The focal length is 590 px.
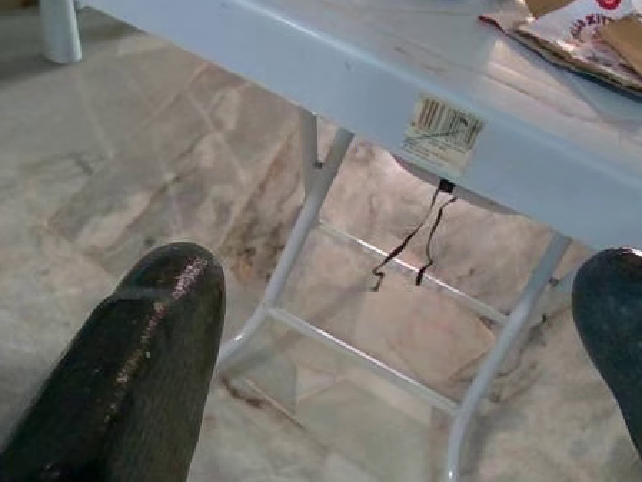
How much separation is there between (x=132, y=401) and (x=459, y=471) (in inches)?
33.87

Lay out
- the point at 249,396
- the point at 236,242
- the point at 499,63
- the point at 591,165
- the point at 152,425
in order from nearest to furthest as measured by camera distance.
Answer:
the point at 152,425 → the point at 591,165 → the point at 499,63 → the point at 249,396 → the point at 236,242

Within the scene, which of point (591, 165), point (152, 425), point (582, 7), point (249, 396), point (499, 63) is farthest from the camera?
point (249, 396)

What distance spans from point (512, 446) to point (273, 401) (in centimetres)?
40.8

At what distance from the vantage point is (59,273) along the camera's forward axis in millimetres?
1036

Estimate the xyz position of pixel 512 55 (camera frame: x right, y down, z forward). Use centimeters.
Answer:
(10.0, -9.7, 29.3)

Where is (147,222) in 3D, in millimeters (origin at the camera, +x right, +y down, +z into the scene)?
(-333, -36, 1147)

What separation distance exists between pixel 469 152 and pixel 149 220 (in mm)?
975

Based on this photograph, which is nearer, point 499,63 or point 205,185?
point 499,63

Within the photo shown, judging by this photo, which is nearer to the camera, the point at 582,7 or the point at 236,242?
the point at 582,7

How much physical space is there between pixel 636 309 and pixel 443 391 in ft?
3.190

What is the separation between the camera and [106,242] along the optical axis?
3.601ft

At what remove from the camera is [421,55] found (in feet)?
0.895

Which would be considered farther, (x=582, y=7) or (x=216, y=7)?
(x=582, y=7)

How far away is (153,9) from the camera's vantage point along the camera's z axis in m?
0.301

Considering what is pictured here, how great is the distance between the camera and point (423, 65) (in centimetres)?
26.6

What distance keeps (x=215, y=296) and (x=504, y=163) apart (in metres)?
0.193

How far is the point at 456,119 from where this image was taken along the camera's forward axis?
0.843ft

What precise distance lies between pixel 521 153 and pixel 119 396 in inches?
8.85

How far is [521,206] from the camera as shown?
0.866ft

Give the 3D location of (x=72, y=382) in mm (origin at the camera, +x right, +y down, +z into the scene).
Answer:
(-27, 15, 65)

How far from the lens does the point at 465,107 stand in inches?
9.99

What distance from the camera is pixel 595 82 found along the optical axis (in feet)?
0.958
